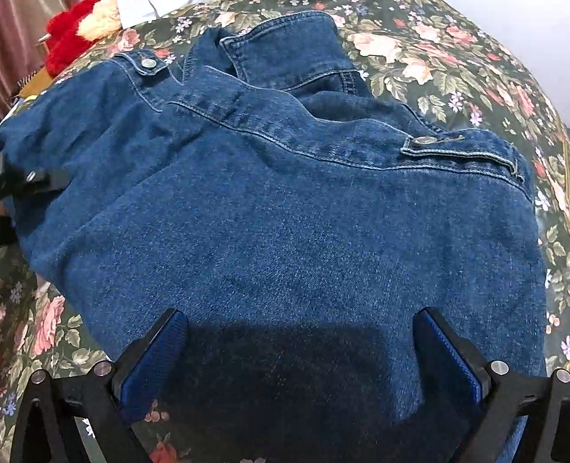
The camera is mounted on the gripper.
How far does the point at (378, 6) lie from the point of view of this shot? Tell me briefly. -> Close to 35.2 cm.
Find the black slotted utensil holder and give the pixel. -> I don't see a black slotted utensil holder.
Compute the depth of the point at (368, 137) in camera coordinates. Tell me briefly. -> Somewhere near 16.8 cm.
Locate a floral bedspread with one point. -> (452, 44)
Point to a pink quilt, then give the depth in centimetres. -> No pink quilt in view, so I can't say.
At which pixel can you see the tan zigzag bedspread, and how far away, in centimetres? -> I'd need a view that shows the tan zigzag bedspread, and this one doesn't.
